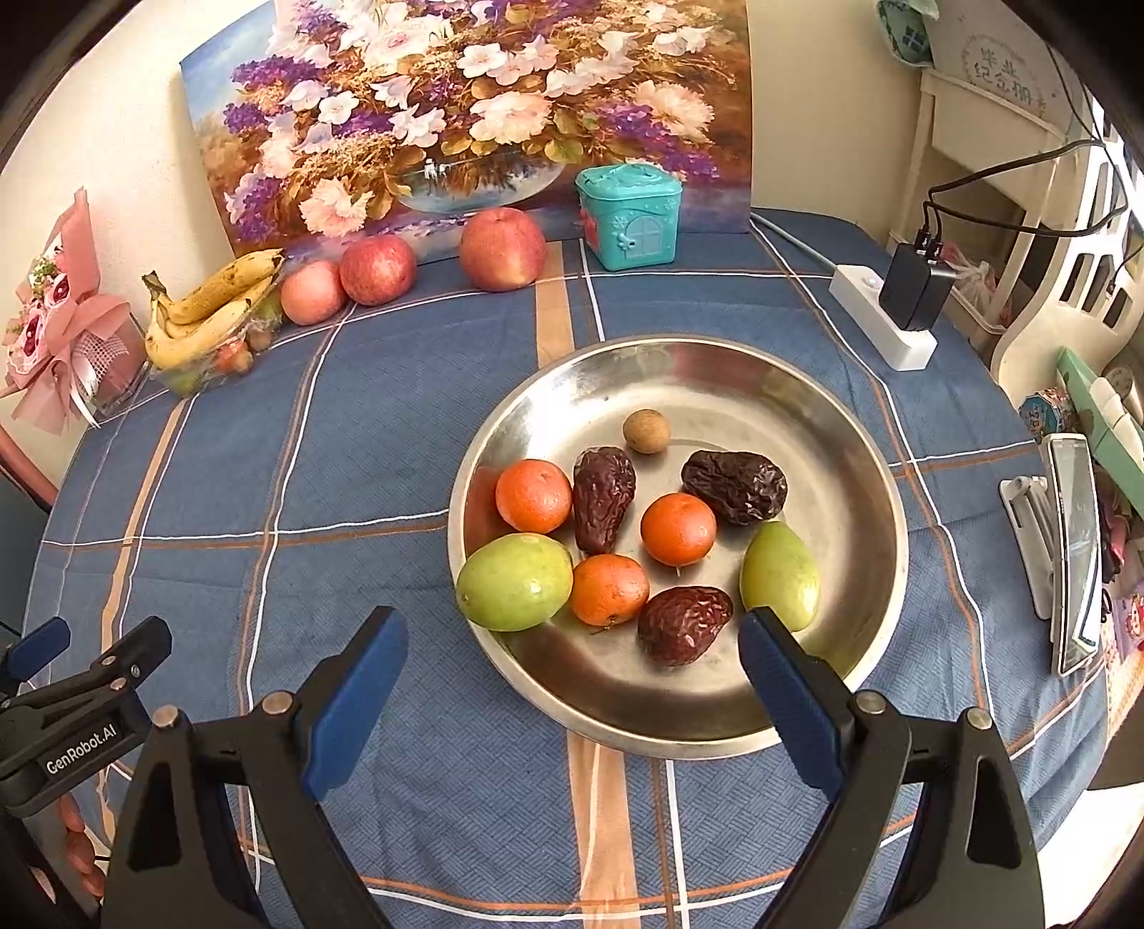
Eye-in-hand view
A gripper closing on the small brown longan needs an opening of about 2.7 centimetres.
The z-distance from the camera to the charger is 22.9 centimetres.
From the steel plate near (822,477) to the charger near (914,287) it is 18.5 centimetres.
